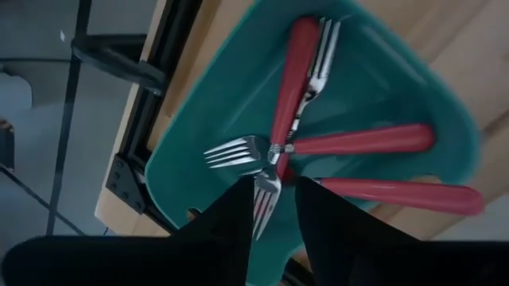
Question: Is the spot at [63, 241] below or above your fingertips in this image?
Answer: The spot at [63, 241] appears below the fingertips in the image.

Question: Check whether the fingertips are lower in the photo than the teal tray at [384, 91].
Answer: Yes.

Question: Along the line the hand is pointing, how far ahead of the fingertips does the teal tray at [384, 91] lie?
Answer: 10.3 centimetres along the approach axis.

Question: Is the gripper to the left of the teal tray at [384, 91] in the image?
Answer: Yes.

